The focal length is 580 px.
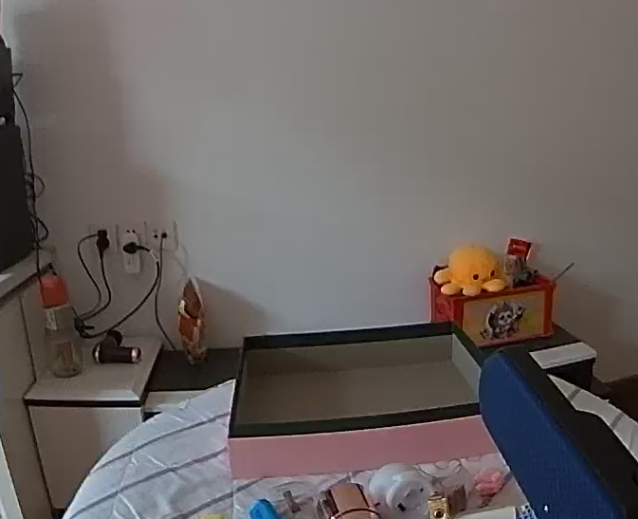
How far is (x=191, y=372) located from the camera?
5.018 feet

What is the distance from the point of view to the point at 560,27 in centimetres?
164.6

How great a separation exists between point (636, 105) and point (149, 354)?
1.735m

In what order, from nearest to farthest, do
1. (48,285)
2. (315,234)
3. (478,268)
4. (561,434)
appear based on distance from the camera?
(561,434), (48,285), (478,268), (315,234)

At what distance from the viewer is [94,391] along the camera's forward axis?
1.335 metres

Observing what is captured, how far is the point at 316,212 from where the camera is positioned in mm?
1658

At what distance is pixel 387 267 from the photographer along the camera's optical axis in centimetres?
171.9

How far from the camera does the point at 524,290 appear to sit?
61.64 inches

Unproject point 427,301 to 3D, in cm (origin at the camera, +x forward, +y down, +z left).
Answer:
(175.7, 13.0, -32.9)

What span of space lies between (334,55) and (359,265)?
0.605m

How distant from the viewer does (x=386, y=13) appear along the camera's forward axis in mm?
1572

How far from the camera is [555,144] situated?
5.630 ft

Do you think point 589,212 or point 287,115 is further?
point 589,212

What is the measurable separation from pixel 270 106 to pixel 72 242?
695 millimetres

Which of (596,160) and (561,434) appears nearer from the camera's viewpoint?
(561,434)

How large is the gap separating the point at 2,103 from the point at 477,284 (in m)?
1.356

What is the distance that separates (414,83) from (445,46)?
0.485ft

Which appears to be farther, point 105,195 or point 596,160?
point 596,160

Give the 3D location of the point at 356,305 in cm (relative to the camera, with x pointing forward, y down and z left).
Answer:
(173.1, 13.5, -11.3)

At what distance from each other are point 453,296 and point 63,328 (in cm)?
101.5

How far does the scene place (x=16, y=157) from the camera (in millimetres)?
1390

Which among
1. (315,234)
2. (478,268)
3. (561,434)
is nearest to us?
(561,434)

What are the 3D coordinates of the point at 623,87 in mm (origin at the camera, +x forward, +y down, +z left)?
(1712, -529, -1041)
